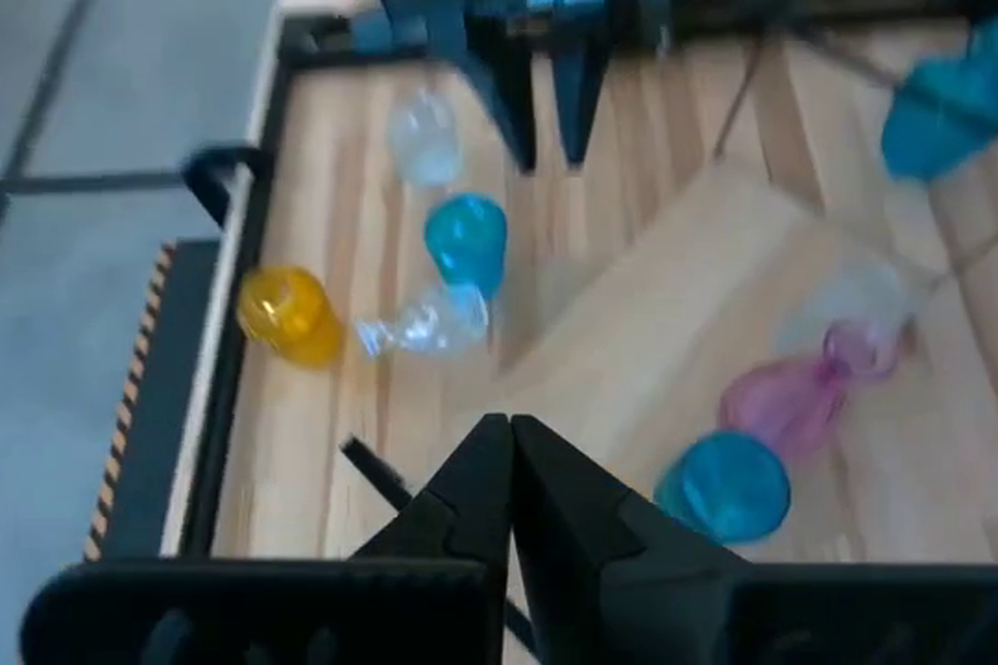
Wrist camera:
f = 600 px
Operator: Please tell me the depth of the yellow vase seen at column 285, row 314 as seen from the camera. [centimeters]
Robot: The depth is 47.1 centimeters.
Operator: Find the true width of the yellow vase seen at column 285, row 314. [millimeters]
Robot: 67 millimeters, roughly.
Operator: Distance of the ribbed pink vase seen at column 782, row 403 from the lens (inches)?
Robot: Its depth is about 14.6 inches.
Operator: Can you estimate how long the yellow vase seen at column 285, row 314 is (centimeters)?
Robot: About 9.8 centimeters, I think.
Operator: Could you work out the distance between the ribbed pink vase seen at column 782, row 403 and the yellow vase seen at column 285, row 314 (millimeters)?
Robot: The distance is about 358 millimeters.
